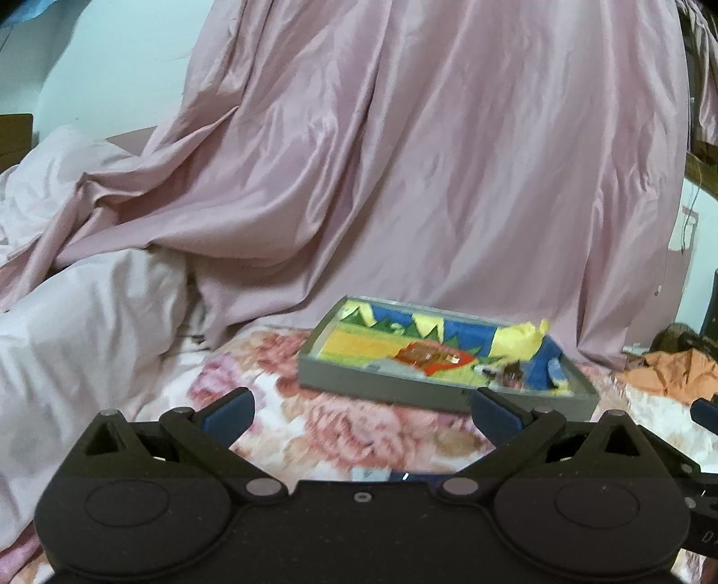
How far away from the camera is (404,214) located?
0.60m

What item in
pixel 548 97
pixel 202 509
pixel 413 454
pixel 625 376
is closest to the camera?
pixel 202 509

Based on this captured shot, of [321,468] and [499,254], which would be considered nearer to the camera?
[321,468]

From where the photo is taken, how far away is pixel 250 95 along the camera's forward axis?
1.414 feet

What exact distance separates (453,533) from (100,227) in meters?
0.54

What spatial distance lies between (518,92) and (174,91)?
2.429ft

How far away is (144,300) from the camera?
1.073 ft

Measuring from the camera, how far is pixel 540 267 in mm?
609

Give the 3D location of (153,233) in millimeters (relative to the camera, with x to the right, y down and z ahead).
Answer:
(-239, -86, 323)

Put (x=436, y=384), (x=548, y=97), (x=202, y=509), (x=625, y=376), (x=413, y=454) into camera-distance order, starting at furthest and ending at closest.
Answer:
(x=625, y=376) > (x=548, y=97) > (x=413, y=454) > (x=436, y=384) > (x=202, y=509)

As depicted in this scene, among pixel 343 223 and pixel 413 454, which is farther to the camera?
pixel 343 223

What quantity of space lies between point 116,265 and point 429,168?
534mm

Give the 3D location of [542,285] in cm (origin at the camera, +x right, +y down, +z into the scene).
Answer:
(37.6, -4.9, 63.0)

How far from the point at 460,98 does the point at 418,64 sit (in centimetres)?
13.5

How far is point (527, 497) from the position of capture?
5.1 cm

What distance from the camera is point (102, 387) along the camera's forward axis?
25.2 cm

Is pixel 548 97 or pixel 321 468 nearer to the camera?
pixel 321 468

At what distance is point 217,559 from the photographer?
0.04 m

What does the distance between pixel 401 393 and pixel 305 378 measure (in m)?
0.10

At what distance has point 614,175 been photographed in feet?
1.81

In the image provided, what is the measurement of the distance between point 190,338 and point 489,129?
612mm

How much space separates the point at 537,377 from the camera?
412 mm

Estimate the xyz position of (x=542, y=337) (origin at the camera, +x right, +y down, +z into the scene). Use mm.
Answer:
(299, 46, 500)
